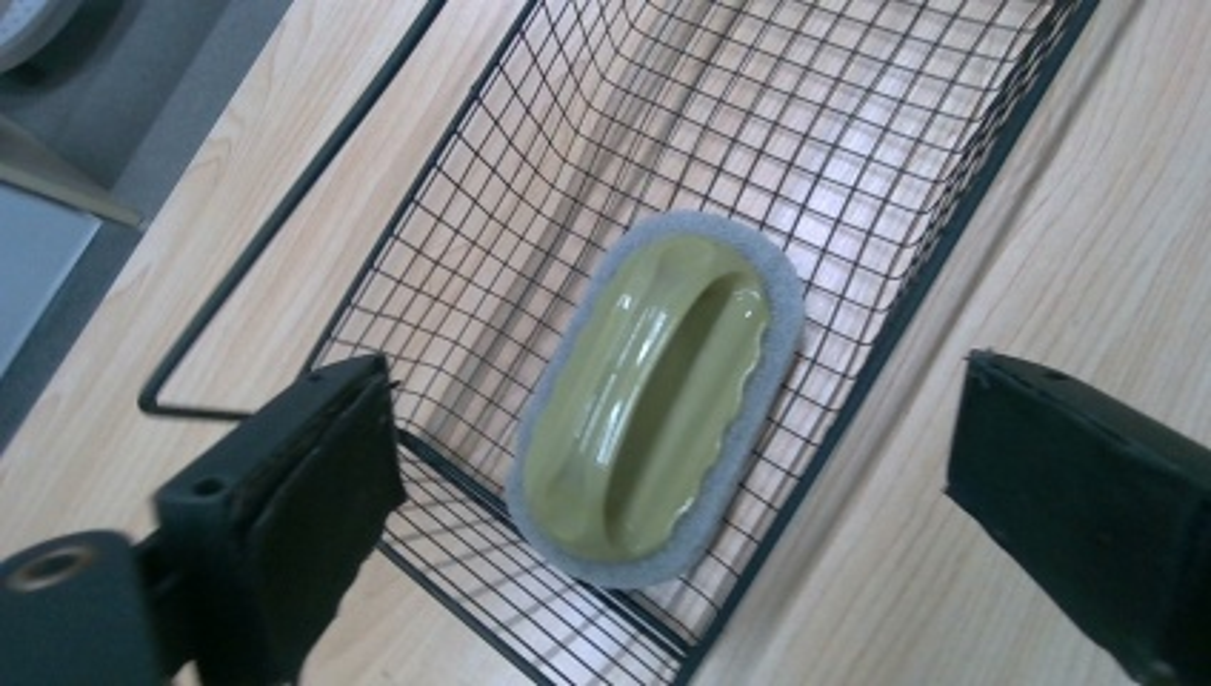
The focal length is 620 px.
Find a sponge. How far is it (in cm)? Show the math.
Position in the image: (652, 395)
Edge pixels: (569, 574), (742, 226)
Size in pixels = √((742 - 569)² + (574 - 226)²) = 389 px
Actual size ≈ 13.4 cm
Depth = focal length × actual size / size in pixels = 620 × 13.4 / 389 = 21.4 cm
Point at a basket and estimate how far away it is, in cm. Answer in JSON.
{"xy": [818, 121], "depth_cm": 24.1}
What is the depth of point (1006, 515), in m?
0.085
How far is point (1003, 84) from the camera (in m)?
0.221
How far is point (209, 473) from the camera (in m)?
0.060
